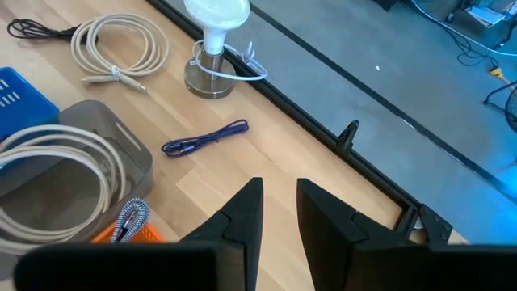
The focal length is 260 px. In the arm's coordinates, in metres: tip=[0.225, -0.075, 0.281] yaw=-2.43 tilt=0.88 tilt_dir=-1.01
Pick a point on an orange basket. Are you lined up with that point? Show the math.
Orange basket: pixel (148, 235)
Where the gripper would land, going straight down: (226, 260)
Error right in the image ≈ -0.102 m
Error up in the image ≈ 0.022 m
Image right, in the arm's axes = (cos(yaw), sin(yaw)) = (cos(-2.43), sin(-2.43)) = (-0.757, -0.653)
Image up, in the arm's axes = (-sin(yaw), cos(yaw)) = (0.653, -0.757)
Move = error right · image right + error up · image up = -0.102 · (-0.757, -0.653) + 0.022 · (0.653, -0.757) = (0.092, 0.050) m
New position = tip + move = (0.225, -0.075) + (0.092, 0.050) = (0.317, -0.025) m
Length of the move = √(0.092² + 0.050²) = 0.105 m
Lined up (within 0.02 m)? 0.105 ≥ 0.02, so no
